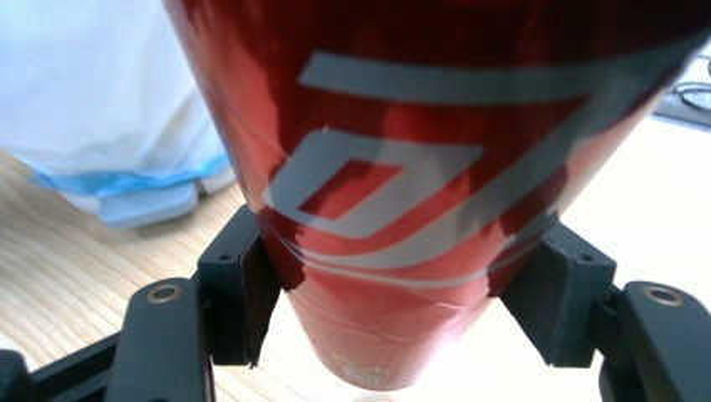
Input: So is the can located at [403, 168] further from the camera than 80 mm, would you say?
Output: no
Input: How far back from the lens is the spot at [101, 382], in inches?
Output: approx. 2.4 in
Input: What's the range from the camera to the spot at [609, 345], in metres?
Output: approx. 0.068 m
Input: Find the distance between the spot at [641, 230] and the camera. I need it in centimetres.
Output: approx. 26.8 cm
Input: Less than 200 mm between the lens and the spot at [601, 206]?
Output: no
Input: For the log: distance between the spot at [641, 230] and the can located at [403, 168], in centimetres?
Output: approx. 30.7 cm
